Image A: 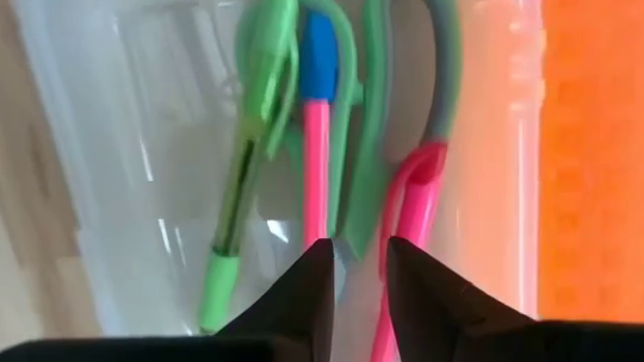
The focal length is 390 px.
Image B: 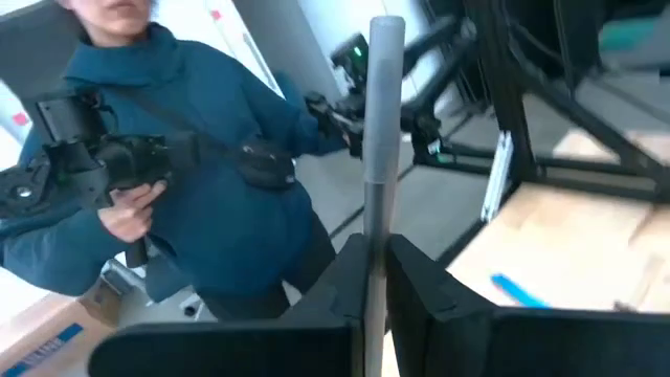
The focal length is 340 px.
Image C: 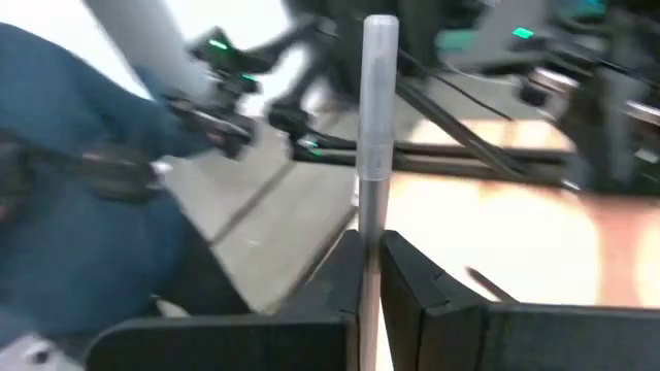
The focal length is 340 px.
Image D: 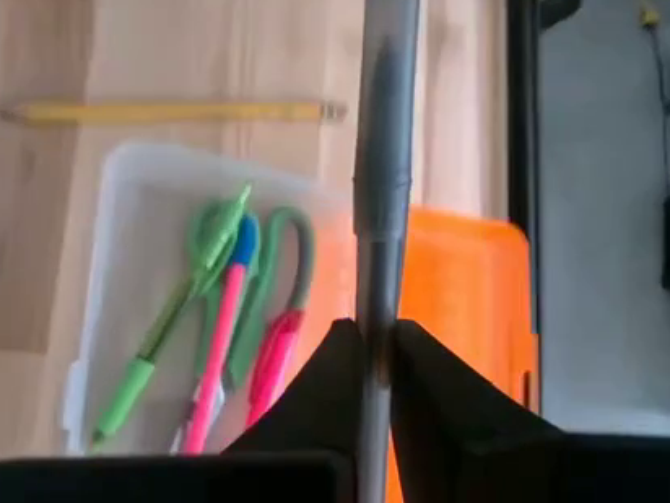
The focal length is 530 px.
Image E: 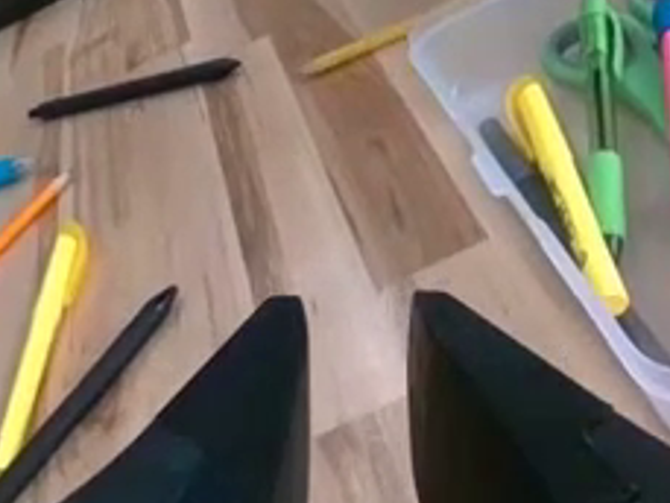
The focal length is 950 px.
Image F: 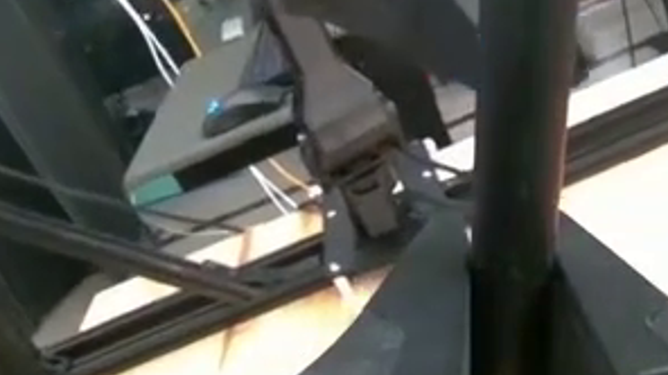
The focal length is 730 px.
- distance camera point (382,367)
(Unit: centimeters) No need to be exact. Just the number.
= 6
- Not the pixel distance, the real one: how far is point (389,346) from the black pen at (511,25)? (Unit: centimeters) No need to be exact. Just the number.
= 3
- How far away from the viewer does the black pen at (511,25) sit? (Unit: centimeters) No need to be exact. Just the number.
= 7
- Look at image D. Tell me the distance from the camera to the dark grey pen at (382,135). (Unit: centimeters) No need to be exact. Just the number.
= 9
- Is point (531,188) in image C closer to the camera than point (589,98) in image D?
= yep
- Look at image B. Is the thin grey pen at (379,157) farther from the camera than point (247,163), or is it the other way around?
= point (247,163)
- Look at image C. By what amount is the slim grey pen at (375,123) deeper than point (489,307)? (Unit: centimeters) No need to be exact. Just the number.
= 5
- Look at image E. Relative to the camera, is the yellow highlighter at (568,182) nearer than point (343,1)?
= yep
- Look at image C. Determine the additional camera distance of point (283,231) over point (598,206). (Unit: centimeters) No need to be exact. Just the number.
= 169
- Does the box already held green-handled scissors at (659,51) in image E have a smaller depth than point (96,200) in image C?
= yep
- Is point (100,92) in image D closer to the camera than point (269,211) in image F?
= yep
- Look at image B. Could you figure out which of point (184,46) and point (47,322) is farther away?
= point (47,322)
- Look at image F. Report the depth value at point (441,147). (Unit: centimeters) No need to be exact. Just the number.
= 85
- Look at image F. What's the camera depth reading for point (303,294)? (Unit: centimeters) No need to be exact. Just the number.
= 70
